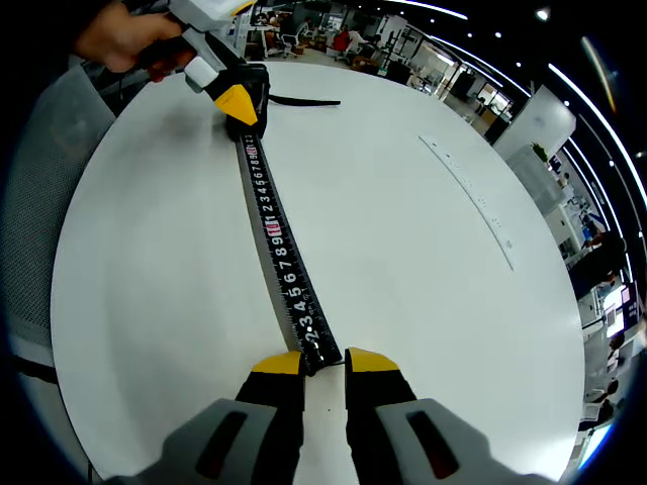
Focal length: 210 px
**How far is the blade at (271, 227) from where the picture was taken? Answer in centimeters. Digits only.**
15.3

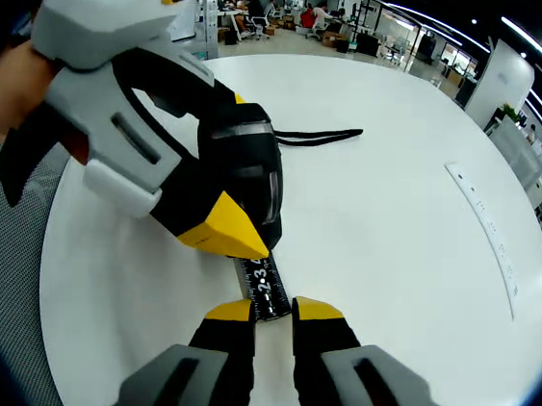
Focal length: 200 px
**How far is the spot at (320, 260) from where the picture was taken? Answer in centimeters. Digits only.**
14.4

